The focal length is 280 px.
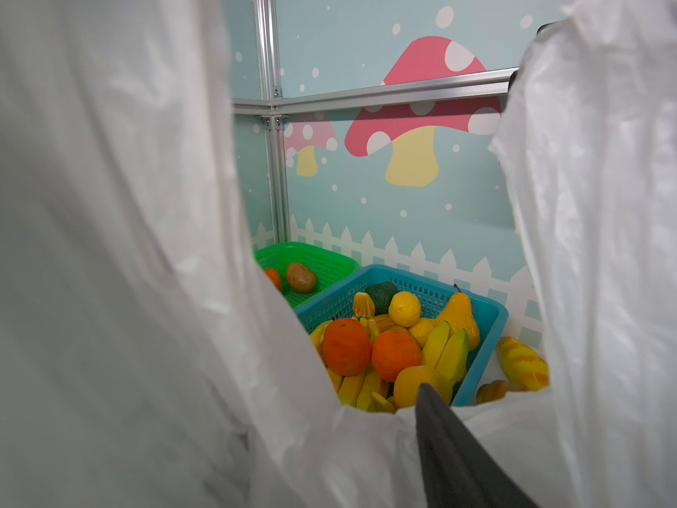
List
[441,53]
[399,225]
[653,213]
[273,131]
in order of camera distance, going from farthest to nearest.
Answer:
[273,131], [399,225], [441,53], [653,213]

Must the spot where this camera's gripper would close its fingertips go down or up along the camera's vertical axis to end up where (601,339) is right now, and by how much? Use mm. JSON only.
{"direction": "up", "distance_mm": 26}

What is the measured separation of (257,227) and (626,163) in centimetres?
73.0

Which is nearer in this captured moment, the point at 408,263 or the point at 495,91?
the point at 495,91

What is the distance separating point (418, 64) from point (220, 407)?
1.833 feet

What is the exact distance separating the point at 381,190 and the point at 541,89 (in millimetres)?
524

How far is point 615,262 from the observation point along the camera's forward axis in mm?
76

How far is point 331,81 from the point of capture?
0.594 metres

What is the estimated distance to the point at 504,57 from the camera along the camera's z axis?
1.369 feet

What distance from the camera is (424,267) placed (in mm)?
591

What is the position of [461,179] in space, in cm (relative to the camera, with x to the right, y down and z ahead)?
(21.6, -12.3, 50.1)

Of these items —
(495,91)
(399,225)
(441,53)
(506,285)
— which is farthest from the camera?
(399,225)

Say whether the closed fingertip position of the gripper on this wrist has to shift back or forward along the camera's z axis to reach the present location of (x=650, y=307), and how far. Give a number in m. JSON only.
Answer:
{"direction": "back", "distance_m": 0.023}

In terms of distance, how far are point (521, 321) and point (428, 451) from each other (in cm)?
51.7

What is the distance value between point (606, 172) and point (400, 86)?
18.55 inches

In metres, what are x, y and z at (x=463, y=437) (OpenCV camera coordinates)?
(0.030, 0.041, 0.071)

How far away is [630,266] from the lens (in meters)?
0.075

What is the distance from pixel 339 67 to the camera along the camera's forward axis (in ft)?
1.886

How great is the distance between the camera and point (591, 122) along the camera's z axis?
0.254 feet

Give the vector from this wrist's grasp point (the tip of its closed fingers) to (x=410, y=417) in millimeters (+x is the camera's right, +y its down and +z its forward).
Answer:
(34, 18, 28)

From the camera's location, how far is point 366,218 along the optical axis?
641mm

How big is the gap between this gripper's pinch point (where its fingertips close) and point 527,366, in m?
0.466

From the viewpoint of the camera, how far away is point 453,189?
51.2 centimetres

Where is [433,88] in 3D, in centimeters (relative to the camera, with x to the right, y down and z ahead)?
(15.2, -24.9, 45.1)

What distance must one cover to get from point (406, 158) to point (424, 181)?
0.055 meters

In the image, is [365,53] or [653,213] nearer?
[653,213]

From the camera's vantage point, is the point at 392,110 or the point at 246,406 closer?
the point at 246,406
